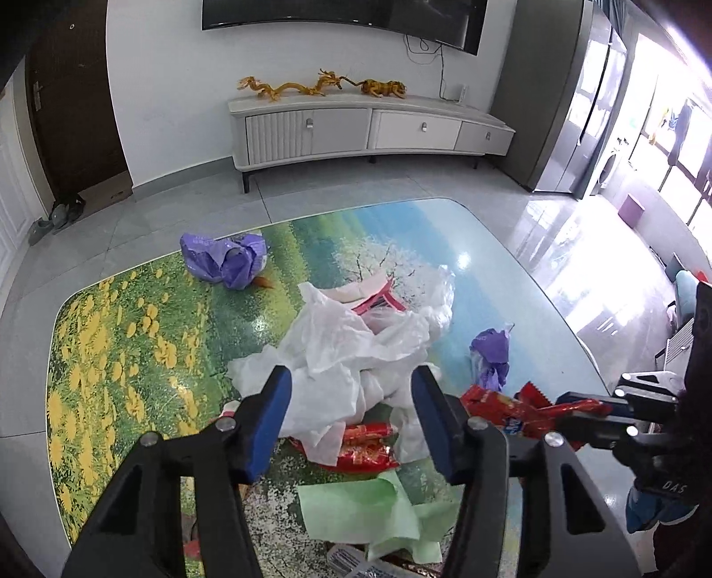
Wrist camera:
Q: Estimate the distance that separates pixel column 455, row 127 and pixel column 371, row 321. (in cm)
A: 160.5 centimeters
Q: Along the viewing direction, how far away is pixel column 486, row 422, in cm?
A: 7.4 centimeters
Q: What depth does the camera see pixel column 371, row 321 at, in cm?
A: 19.2 centimeters
